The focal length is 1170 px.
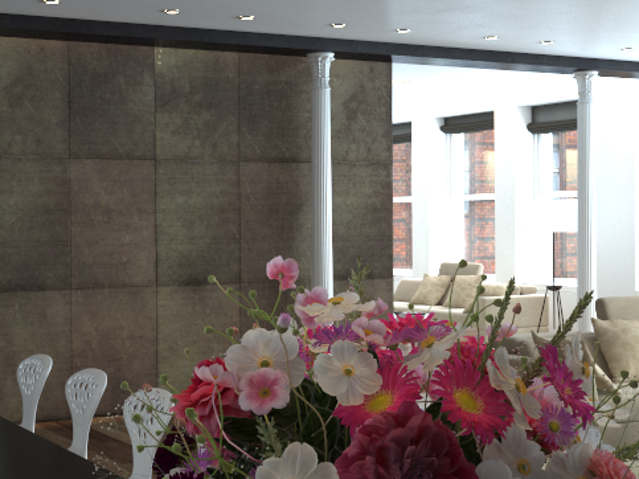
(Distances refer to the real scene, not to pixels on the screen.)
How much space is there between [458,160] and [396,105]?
7.29ft

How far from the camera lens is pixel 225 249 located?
9.57 meters

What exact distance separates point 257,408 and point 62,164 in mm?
8149

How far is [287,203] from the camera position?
32.4 ft

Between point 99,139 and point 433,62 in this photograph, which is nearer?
point 99,139

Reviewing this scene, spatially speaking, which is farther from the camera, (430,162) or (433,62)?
(430,162)

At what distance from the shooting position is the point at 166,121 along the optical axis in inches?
365

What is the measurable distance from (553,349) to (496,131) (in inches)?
597

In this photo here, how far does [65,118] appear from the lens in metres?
8.83

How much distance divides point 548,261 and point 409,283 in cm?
187

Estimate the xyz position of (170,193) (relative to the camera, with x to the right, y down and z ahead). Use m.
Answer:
(-1.19, -0.36, 9.30)

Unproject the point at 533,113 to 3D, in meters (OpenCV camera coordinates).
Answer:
(2.81, -1.67, 15.76)

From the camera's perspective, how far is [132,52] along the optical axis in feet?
29.9

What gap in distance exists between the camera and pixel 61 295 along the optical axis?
883cm

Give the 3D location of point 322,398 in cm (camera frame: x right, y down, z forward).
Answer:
(0, 14, 103)

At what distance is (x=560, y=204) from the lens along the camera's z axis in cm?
1342

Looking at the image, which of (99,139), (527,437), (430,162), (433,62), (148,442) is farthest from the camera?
(430,162)

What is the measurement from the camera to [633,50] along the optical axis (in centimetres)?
1068

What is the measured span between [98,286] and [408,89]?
5650 millimetres

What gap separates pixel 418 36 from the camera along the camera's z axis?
9.59m

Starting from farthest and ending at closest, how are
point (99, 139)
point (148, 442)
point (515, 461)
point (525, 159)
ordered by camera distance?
point (525, 159), point (99, 139), point (148, 442), point (515, 461)

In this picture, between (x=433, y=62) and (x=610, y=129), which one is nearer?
(x=433, y=62)

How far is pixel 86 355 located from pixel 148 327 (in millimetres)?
558
